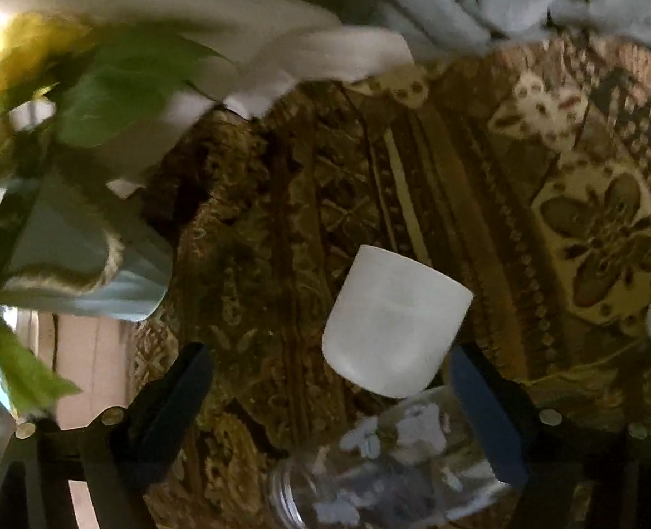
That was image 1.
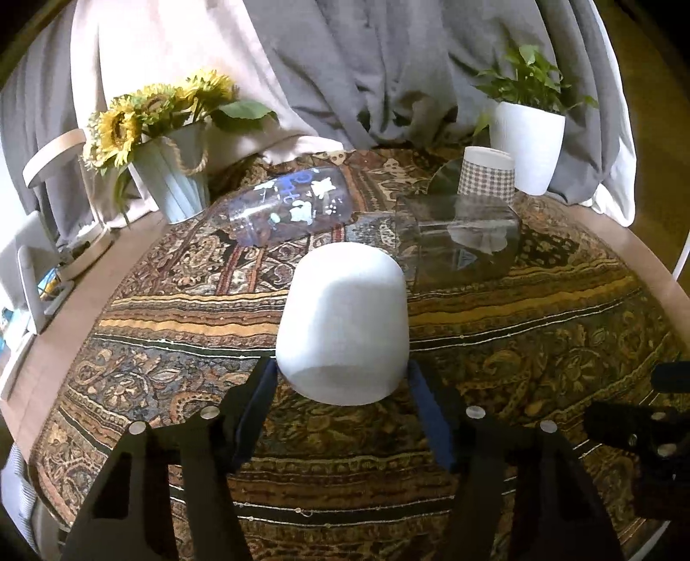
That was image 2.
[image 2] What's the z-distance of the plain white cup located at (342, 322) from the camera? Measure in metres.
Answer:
0.107 m
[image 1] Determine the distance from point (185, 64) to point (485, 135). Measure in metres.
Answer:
0.213 m
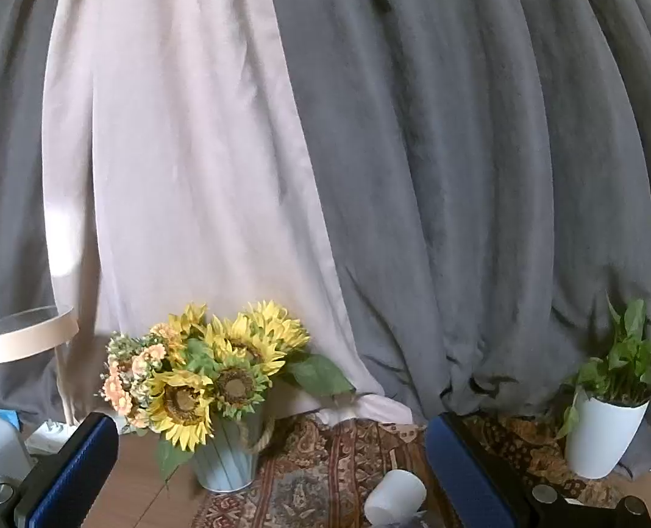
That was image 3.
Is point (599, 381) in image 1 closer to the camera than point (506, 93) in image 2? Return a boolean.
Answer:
true
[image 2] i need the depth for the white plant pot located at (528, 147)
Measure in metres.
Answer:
0.284 m
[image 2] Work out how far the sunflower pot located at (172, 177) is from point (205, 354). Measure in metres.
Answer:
0.339 m
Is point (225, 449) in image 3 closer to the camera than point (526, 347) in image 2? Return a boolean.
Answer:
false
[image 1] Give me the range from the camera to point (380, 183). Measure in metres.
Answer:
0.249 m
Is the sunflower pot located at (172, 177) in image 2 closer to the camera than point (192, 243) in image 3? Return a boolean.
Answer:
true
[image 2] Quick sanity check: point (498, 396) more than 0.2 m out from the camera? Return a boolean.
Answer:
false
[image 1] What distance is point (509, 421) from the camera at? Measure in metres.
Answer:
0.070 m
